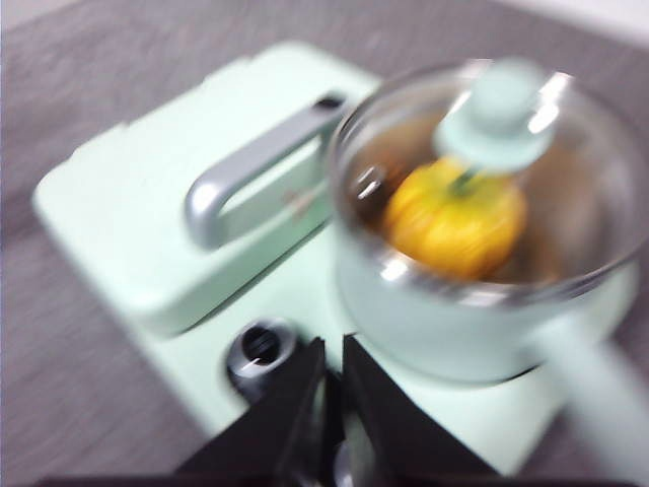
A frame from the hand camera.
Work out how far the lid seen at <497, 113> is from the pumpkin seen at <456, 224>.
Around 78 mm

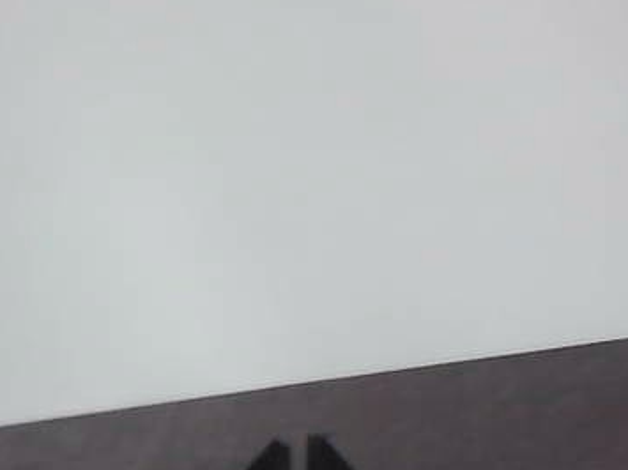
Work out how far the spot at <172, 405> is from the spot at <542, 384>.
Around 379 mm

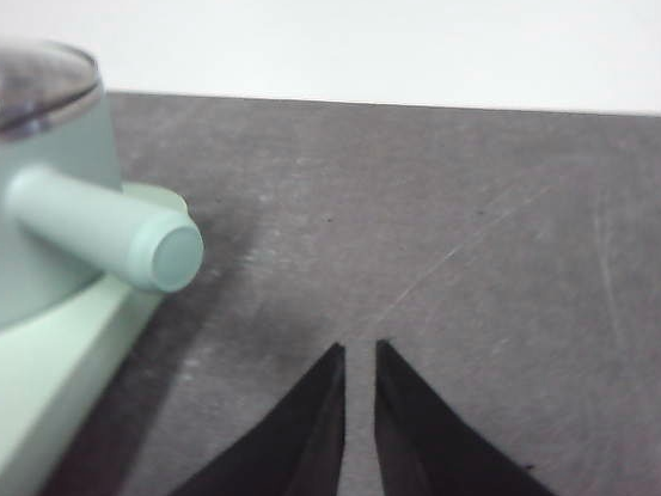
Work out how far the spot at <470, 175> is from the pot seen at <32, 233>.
Around 392 mm

